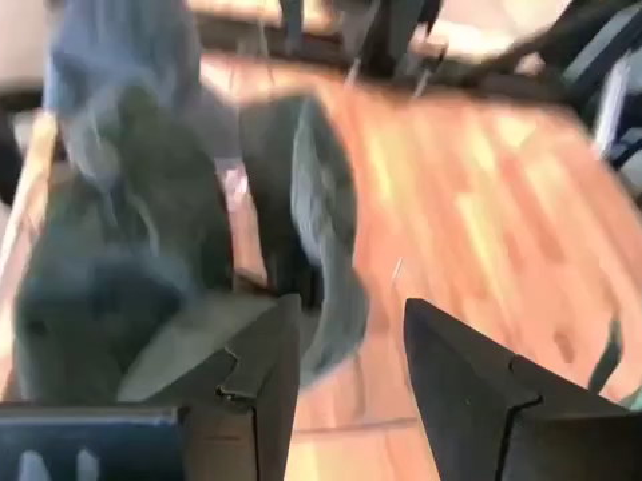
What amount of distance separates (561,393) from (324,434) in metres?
0.307

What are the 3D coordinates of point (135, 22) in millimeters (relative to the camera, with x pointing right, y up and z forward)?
(-126, 149, 295)

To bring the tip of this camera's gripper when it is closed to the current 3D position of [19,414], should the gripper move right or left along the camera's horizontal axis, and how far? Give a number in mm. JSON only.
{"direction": "left", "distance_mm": 35}

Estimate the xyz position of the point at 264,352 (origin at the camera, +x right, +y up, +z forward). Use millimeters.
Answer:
(-10, -19, 73)

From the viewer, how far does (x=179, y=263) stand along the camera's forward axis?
0.200 meters

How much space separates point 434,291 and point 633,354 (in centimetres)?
25.1

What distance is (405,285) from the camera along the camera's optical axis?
44.1 centimetres

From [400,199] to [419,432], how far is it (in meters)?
0.255

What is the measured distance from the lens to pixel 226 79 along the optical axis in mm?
533

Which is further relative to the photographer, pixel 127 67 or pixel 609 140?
pixel 609 140

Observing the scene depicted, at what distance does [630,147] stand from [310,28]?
2.276ft

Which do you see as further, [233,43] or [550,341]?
[233,43]

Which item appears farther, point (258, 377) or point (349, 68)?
point (349, 68)

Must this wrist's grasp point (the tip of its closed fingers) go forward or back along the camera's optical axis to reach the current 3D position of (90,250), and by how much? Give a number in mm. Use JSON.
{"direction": "forward", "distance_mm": 70}

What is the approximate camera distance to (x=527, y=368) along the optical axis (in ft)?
0.228

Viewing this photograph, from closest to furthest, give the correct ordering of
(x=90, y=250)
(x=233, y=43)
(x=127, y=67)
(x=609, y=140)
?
1. (x=90, y=250)
2. (x=127, y=67)
3. (x=233, y=43)
4. (x=609, y=140)

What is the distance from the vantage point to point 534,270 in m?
0.507

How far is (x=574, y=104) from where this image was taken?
75.0 cm

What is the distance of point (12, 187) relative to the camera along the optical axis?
0.430 metres

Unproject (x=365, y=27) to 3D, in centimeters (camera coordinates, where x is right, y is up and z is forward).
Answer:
(6.3, 29.8, 60.5)

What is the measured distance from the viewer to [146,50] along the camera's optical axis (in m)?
0.308

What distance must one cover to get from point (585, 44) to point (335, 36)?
0.415 m

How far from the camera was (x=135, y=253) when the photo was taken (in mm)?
189

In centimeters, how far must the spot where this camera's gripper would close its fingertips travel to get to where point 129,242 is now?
12.4

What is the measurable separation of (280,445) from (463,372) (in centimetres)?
3.4

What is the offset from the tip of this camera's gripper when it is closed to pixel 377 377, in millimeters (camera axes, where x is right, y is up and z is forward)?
(39, -100, 268)

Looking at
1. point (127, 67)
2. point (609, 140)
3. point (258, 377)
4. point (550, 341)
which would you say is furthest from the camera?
point (609, 140)
